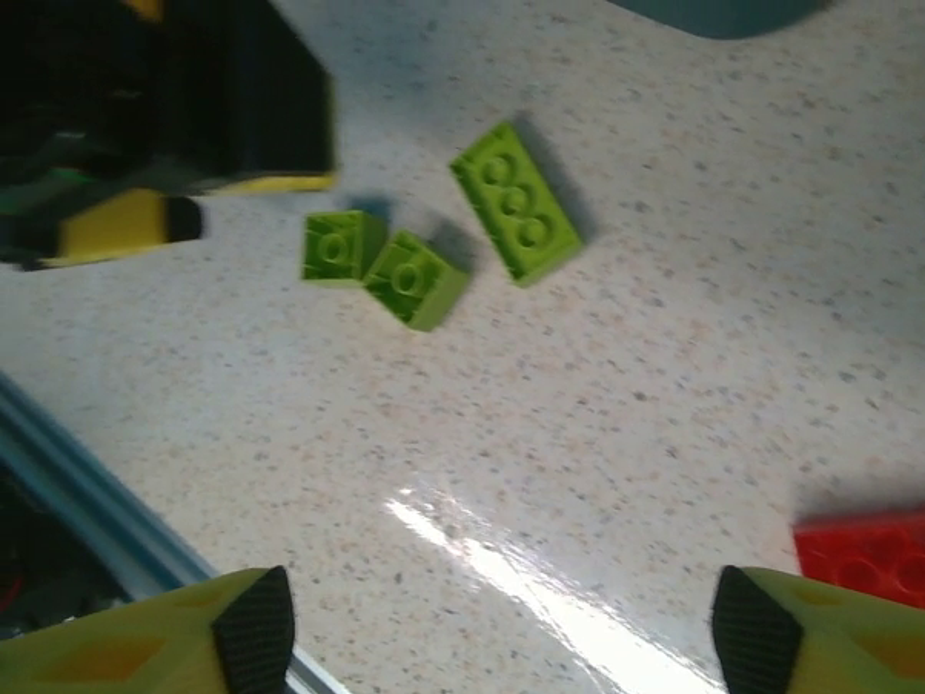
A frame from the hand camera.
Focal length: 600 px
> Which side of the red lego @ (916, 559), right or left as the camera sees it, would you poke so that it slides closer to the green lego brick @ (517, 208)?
right
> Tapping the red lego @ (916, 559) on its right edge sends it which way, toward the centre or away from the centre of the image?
toward the centre
